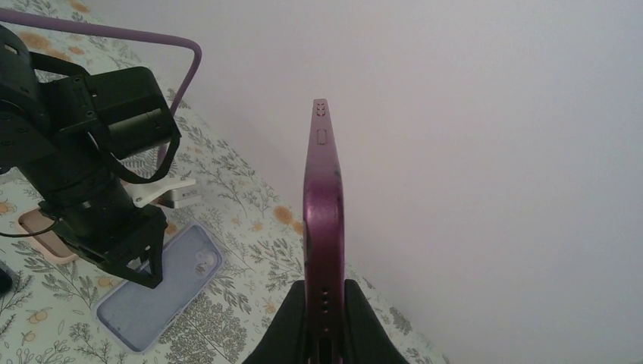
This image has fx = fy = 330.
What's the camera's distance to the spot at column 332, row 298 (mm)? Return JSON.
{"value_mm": 71}
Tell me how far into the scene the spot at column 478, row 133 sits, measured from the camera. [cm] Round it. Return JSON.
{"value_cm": 45}
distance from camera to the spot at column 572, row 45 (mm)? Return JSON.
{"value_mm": 365}
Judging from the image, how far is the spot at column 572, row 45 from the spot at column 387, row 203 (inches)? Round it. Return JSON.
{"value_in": 13}
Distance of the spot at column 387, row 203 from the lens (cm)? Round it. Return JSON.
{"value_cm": 55}
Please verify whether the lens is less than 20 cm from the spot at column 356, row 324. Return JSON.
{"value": true}
